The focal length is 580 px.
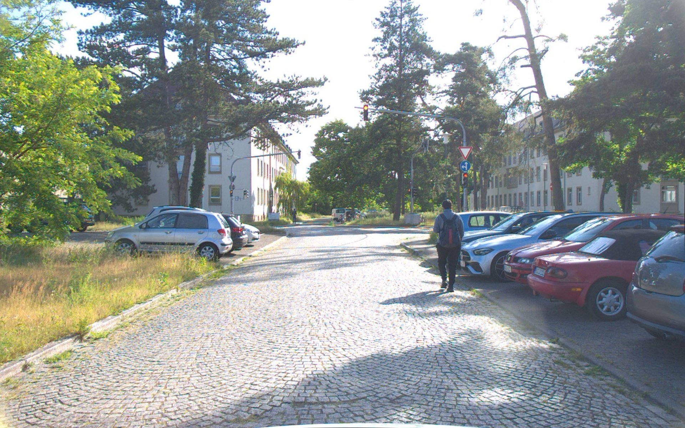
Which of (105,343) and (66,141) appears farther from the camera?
(66,141)

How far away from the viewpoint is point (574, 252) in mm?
9082

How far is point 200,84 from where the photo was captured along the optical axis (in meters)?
35.0

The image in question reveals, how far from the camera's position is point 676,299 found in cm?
601

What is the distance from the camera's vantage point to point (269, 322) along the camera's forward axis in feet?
25.8

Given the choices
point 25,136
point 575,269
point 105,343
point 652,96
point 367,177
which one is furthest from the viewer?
point 367,177

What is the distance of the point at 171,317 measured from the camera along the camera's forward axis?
8.72 metres

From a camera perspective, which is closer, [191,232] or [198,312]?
[198,312]

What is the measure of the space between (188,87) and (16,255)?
69.0 ft

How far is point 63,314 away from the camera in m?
7.97

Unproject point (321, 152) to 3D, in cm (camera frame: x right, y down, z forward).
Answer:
(-356, -751, 7801)

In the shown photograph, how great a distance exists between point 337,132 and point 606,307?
222 feet

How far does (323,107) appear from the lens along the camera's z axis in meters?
37.0

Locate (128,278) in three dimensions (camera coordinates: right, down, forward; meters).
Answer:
(-4.49, 1.32, 11.77)

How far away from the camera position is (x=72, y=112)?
15.5 m

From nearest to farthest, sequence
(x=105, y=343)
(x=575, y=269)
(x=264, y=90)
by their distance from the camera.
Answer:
(x=105, y=343), (x=575, y=269), (x=264, y=90)

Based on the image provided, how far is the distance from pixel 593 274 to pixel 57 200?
43.9ft

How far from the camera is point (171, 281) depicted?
11684 mm

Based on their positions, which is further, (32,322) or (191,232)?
(191,232)

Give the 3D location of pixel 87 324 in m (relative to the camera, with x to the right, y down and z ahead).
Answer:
(-3.28, 1.37, 7.27)

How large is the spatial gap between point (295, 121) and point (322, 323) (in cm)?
2808

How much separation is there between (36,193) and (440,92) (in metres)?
46.3

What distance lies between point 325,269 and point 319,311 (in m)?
6.24
